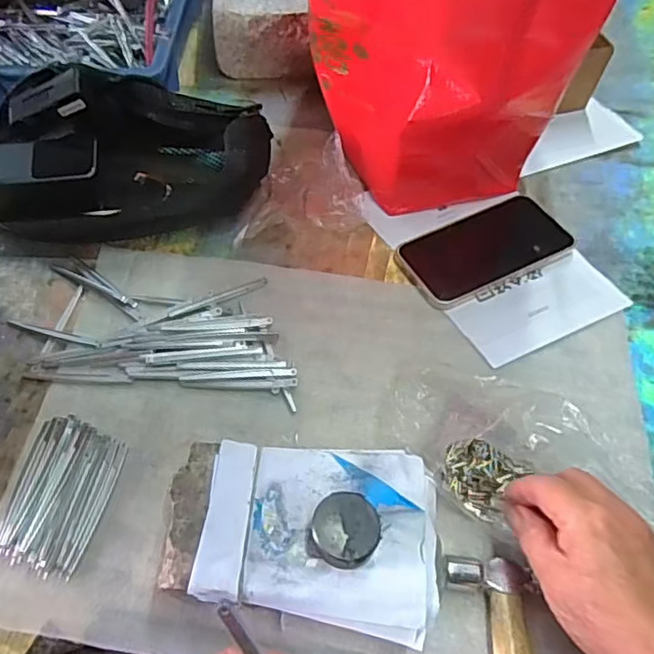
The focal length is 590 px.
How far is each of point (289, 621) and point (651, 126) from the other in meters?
0.582

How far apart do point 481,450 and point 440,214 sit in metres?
0.231

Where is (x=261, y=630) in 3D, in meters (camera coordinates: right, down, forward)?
(-0.040, 0.180, 0.359)

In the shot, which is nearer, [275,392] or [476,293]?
[275,392]

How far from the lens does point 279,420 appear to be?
0.438 meters

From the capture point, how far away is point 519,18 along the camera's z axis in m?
0.395

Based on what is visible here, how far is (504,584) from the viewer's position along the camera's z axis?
37.9 cm

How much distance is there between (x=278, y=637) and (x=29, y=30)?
0.580 m

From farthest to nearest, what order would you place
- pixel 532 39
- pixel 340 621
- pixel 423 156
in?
1. pixel 423 156
2. pixel 532 39
3. pixel 340 621

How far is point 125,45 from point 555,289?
466 mm

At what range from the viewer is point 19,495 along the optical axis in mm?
387

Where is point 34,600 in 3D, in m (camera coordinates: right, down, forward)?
(-0.181, 0.169, 0.356)

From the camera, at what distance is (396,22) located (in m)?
0.419

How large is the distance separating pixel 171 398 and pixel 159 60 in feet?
1.077

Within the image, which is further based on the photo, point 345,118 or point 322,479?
point 345,118

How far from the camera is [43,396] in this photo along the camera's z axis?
437mm

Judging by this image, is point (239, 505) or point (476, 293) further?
point (476, 293)

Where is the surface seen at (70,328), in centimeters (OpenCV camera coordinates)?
(-21.1, 0.1, 46.6)

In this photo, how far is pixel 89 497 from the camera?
0.395m

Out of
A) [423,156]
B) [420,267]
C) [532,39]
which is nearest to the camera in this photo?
[532,39]

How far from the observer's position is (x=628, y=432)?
453 mm

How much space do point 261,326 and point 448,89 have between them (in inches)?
9.15

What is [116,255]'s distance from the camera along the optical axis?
50.5cm
